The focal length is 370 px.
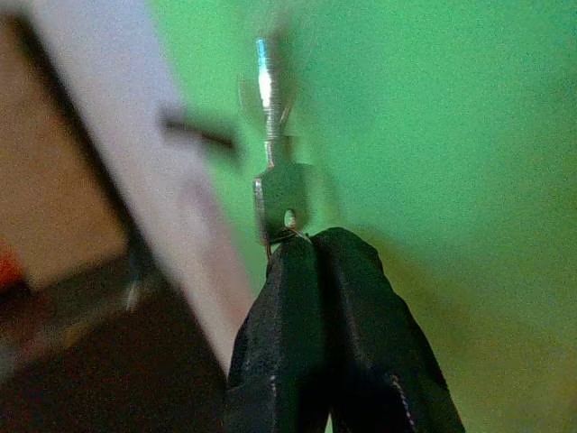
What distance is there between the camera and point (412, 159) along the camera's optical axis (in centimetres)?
8.0

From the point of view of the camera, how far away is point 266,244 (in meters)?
0.101

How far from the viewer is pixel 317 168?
11.0 centimetres

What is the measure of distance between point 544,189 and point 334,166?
0.051 meters

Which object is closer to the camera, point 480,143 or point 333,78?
point 480,143

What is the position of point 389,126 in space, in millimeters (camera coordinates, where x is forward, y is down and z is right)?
(82, -20, 23)

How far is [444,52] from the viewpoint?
6.5cm

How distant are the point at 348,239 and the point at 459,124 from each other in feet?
0.122

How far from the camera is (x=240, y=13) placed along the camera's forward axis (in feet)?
0.346

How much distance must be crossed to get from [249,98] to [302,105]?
0.097 feet

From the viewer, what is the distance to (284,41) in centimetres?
9.6

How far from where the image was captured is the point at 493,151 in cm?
6.6

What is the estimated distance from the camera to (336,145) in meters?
0.097

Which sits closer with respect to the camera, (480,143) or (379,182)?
(480,143)

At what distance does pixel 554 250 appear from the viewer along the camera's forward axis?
6.5 cm

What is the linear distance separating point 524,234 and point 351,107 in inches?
1.82

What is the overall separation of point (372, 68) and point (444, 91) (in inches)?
0.69

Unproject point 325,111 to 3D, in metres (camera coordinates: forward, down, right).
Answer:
(0.095, -0.027, 0.010)

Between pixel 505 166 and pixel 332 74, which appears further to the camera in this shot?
pixel 332 74

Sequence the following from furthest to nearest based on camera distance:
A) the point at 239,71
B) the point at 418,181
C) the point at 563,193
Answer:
the point at 239,71 > the point at 418,181 > the point at 563,193

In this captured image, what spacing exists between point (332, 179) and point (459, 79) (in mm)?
46

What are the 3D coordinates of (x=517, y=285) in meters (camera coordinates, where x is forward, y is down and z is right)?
(0.074, 0.015, 0.048)

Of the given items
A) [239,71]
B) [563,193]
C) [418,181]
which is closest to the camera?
[563,193]
